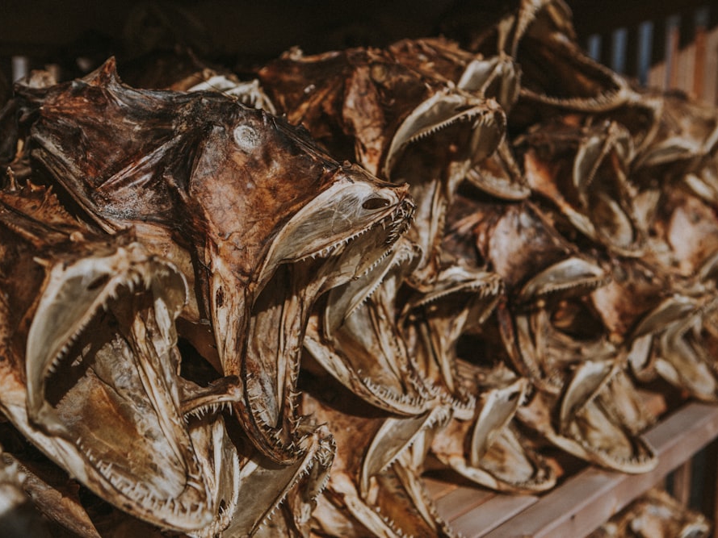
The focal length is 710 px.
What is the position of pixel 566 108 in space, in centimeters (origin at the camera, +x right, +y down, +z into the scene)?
(38, -29, 130)

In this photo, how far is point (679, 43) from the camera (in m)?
1.90

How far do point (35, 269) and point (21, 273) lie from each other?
19 millimetres

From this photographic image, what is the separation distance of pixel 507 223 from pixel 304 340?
0.46 m

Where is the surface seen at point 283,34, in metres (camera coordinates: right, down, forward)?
(-0.14, -0.42, 1.27)

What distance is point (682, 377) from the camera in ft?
4.92

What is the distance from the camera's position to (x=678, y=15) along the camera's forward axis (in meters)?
1.89

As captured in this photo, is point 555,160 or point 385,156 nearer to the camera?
point 385,156

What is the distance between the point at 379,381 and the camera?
846 mm

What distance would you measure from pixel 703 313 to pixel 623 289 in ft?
0.92

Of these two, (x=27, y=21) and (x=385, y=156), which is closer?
(x=385, y=156)

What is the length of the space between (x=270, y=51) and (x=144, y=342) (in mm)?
838

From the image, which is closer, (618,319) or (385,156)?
(385,156)

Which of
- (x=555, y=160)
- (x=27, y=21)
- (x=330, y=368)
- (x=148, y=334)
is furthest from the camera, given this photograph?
(x=555, y=160)

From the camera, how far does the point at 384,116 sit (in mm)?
834

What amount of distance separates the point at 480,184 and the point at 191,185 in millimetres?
555

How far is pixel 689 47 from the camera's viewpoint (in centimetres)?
191

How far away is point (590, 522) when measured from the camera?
1105 millimetres

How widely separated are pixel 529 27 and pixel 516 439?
673mm

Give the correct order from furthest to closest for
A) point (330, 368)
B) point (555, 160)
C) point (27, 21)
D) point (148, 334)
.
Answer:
point (555, 160), point (27, 21), point (330, 368), point (148, 334)

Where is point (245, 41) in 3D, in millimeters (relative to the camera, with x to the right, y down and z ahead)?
(-194, -391, 1221)

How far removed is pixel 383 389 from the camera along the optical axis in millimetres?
823

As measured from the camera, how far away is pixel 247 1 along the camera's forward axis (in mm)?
1201
